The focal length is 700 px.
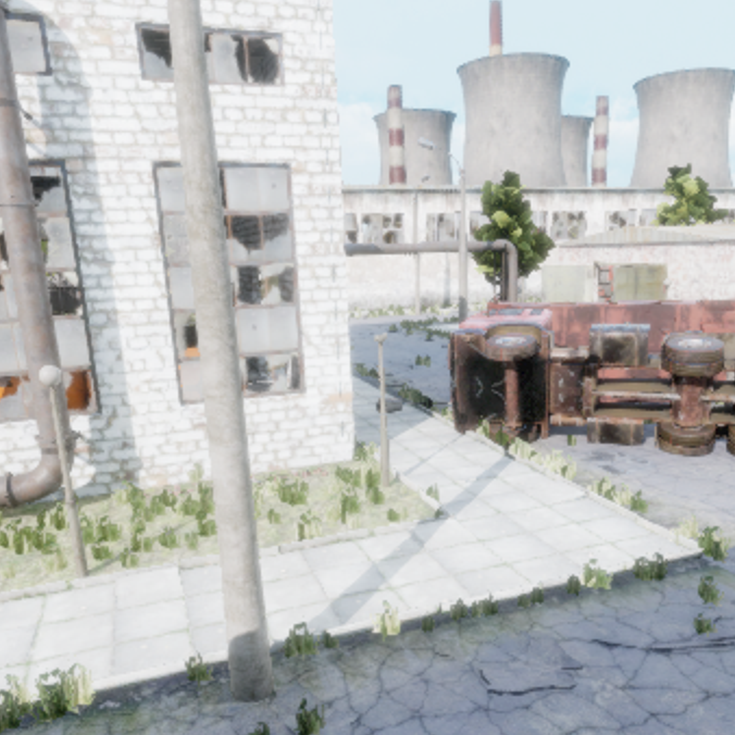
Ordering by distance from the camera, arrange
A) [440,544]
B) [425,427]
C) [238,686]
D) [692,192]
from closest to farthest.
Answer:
1. [238,686]
2. [440,544]
3. [425,427]
4. [692,192]

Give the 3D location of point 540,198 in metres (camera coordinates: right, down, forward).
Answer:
(15.63, -14.75, 63.39)

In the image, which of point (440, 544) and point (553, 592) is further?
point (440, 544)

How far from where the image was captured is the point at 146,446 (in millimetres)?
15694

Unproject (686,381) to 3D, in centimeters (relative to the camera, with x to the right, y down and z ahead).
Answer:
(762, 39, 1623)

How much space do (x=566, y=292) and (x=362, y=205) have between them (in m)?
25.3

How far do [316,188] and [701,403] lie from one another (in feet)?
34.0

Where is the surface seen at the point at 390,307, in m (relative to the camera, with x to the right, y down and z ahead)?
(2.09, -4.79, 59.92)

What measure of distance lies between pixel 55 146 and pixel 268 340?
575 inches

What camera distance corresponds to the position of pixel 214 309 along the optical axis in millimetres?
7138

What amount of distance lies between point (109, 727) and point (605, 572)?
273 inches

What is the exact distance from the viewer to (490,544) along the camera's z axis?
11781mm

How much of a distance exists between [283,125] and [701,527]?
1178cm

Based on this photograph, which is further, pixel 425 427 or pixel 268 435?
pixel 425 427

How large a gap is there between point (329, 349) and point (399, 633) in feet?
28.5

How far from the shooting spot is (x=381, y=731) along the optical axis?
23.4 ft

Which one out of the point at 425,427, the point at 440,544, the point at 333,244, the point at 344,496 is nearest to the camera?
the point at 440,544

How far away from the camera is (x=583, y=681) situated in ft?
25.5

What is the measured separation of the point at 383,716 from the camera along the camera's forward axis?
24.2 ft

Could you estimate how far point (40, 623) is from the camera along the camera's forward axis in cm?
993

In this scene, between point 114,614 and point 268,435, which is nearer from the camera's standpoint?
point 114,614

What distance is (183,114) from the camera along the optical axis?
22.6 ft

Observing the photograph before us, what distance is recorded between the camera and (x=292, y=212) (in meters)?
16.2
